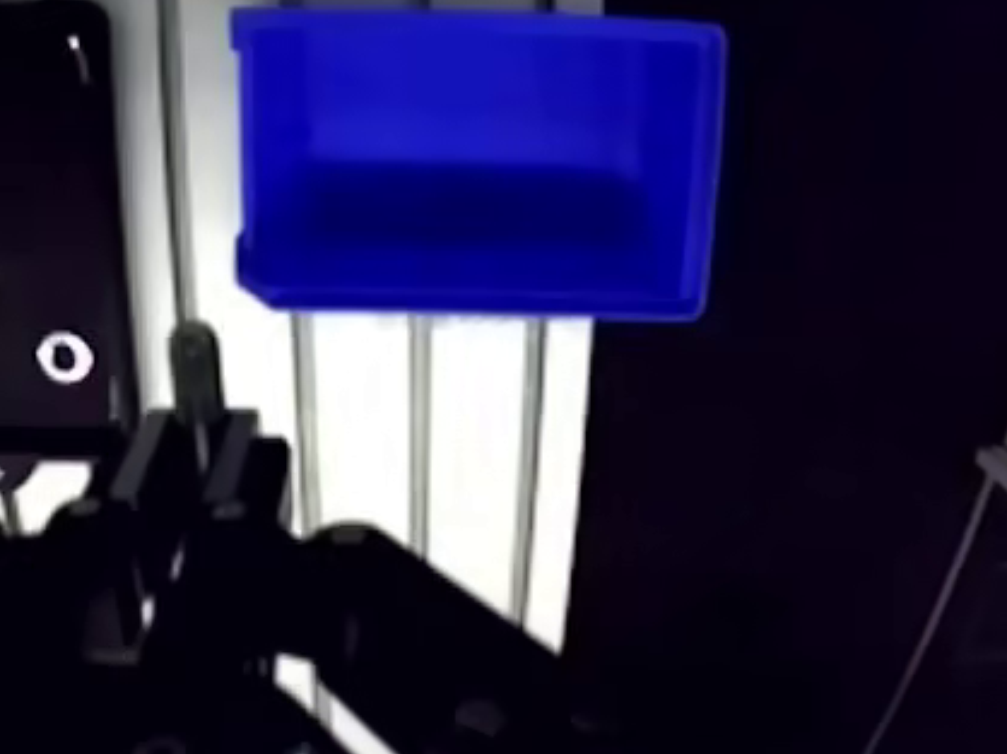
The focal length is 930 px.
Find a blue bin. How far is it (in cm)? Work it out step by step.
Position in the image: (483, 145)
Edge pixels: (245, 157), (717, 170)
Size in pixels = √((717 − 245)² + (170 − 157)²) = 472 px
True size ≈ 17.0 cm
Depth = focal length × true size ÷ size in pixels = 930 × 17.0 ÷ 472 = 33.5 cm
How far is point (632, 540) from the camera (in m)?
1.517
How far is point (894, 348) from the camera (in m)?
1.403
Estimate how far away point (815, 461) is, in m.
1.478
